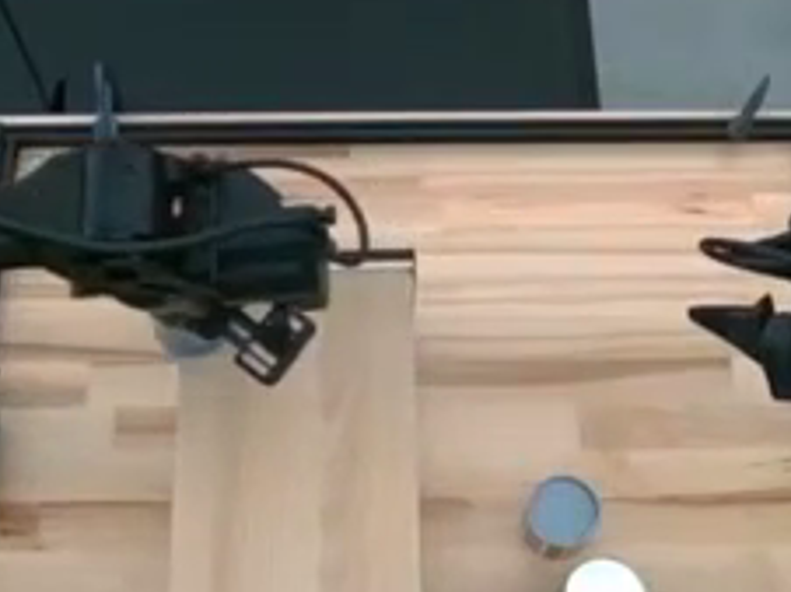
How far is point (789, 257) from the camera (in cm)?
84.0
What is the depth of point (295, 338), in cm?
76.6
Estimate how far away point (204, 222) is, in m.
0.646
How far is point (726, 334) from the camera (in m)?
0.803
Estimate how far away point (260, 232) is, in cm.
65.1
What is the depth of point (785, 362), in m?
0.727
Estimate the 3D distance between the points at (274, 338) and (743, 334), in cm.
33.1
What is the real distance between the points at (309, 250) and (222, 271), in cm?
5.3
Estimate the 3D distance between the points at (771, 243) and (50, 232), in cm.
52.4
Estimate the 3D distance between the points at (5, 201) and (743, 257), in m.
0.539
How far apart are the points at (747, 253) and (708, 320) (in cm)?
8.0
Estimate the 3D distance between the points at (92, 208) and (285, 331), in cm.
20.1
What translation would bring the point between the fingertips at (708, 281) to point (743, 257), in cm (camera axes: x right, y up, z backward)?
3.0, 1.9, -1.1
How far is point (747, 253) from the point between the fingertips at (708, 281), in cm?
3.9
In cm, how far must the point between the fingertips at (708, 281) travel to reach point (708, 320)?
4.9
